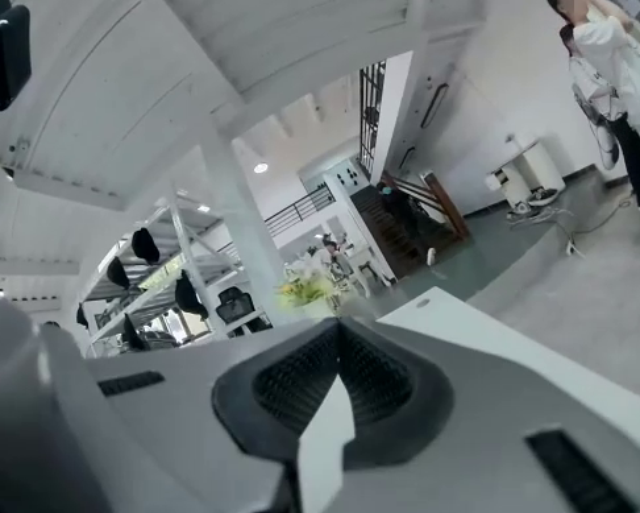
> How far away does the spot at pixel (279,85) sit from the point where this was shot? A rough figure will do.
141 centimetres
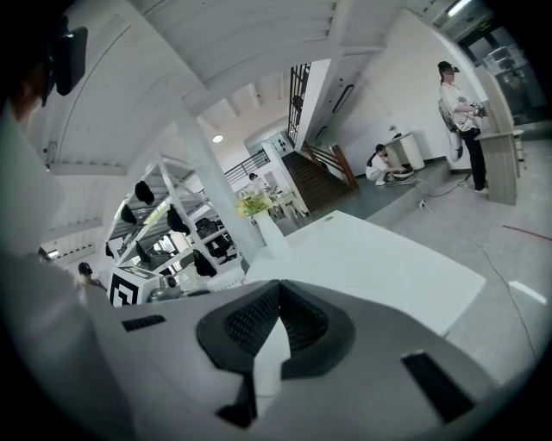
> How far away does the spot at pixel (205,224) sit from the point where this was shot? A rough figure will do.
233 centimetres
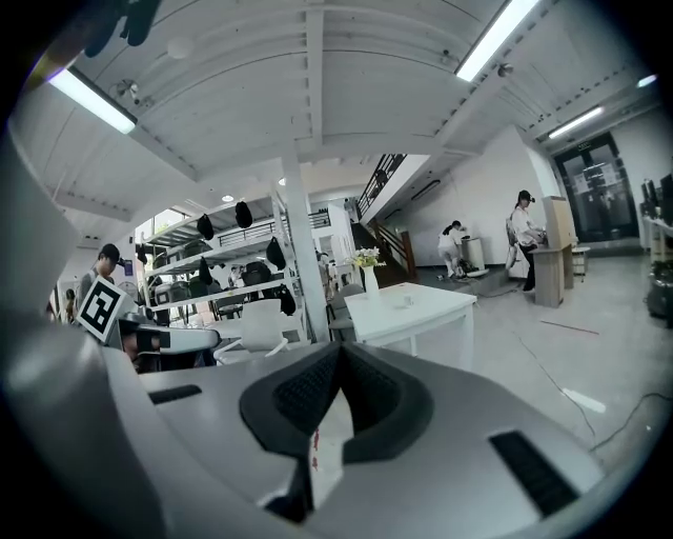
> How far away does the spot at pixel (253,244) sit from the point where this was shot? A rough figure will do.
133 centimetres
